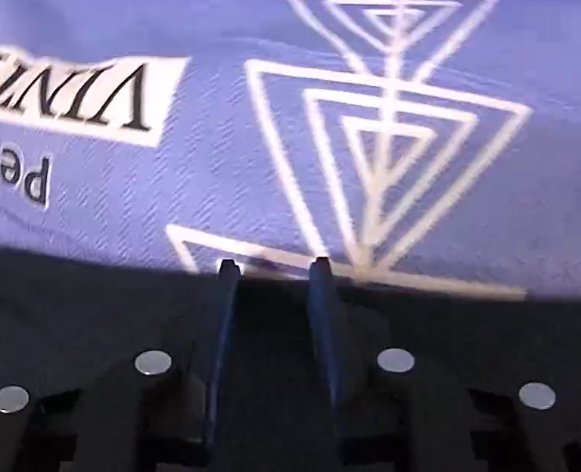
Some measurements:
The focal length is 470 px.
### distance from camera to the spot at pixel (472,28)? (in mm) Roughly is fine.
around 148 mm

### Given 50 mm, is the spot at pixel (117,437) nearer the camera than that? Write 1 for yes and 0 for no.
0

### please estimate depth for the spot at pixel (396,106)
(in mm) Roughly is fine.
around 140 mm

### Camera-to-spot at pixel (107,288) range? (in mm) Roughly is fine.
around 139 mm

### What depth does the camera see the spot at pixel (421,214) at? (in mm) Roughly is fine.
around 132 mm

